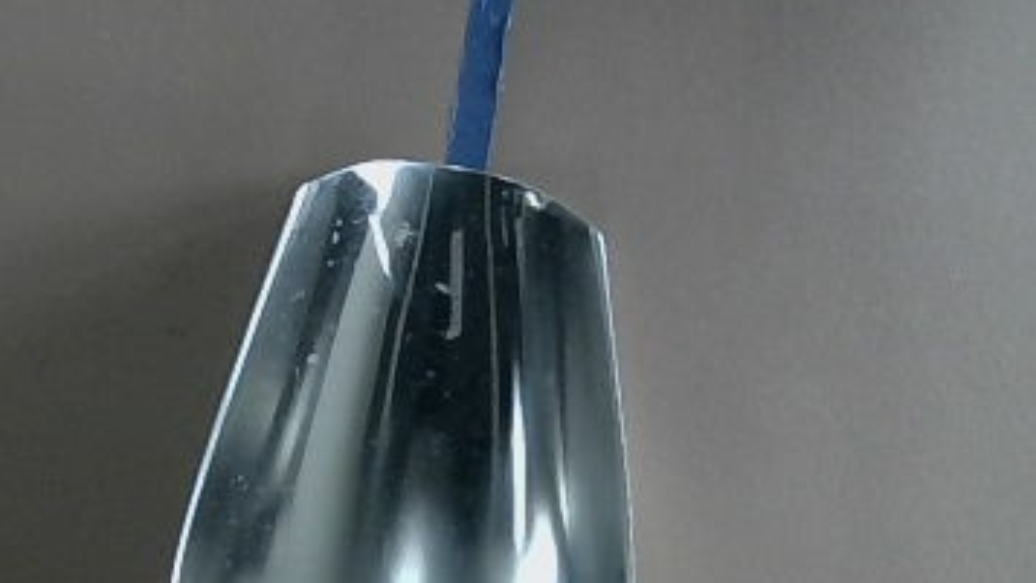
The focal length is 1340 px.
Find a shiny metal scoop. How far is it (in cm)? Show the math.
Pixel: (407, 543)
Opposite edges: (207, 450), (630, 563)
Size in the image = √((630 - 207)² + (563 - 450)²) = 438 px
Real size ≈ 9.8 cm
Distance from the camera = focal length · real size / size in the image = 1340 · 9.8 / 438 = 30.0 cm
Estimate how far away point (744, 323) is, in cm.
32.3
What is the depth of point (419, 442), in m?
0.294
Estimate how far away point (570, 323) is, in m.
0.307
